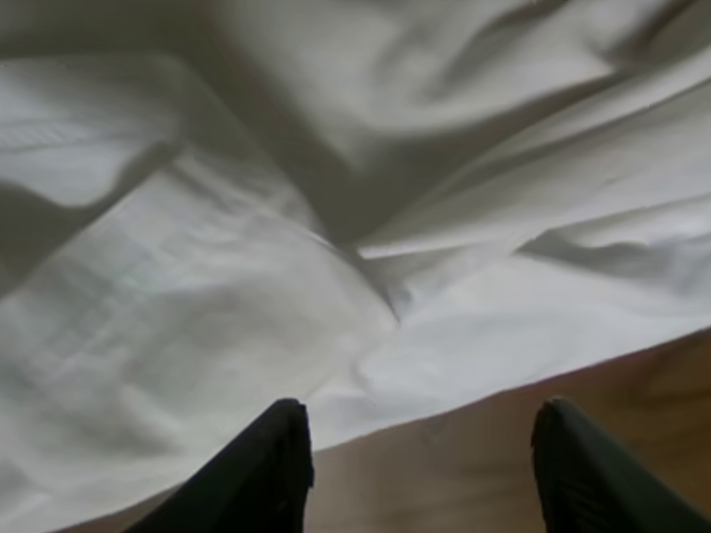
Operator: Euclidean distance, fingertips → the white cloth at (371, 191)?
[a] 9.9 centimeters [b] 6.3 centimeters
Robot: [a]
